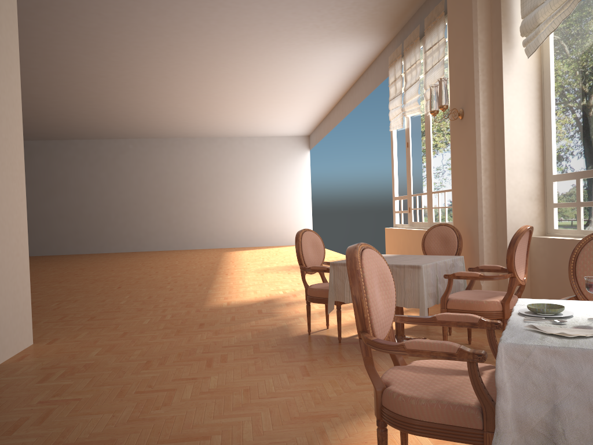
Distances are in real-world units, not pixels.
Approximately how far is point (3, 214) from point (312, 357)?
268cm

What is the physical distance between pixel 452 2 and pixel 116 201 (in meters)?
15.4

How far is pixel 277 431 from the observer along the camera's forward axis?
2.50m

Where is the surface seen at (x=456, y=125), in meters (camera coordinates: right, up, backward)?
(1.54, 1.00, -4.97)

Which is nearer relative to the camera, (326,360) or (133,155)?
(326,360)

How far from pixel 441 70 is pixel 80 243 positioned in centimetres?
1518

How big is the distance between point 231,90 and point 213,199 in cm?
715

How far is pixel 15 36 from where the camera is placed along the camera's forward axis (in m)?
4.43

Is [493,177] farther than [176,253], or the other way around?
[176,253]

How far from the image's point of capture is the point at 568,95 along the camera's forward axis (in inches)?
160

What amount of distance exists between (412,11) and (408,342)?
701cm

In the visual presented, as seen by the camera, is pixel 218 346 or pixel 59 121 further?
pixel 59 121

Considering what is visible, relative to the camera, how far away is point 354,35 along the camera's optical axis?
8494mm

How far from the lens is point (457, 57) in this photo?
4887mm

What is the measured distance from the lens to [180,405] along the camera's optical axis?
291cm

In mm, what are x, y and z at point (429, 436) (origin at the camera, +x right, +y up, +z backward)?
(430, -673, -1663)

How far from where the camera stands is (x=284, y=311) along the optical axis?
5.69 metres

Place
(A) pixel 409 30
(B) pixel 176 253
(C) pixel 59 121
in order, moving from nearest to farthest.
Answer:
(A) pixel 409 30, (C) pixel 59 121, (B) pixel 176 253

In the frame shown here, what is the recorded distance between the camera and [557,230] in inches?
168

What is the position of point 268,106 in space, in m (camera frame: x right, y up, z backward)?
(-0.75, 3.25, -13.72)

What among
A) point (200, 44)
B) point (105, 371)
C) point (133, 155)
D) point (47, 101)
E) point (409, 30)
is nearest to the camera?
point (105, 371)

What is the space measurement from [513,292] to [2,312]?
3.78 m

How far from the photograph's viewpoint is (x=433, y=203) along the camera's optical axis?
22.8 feet
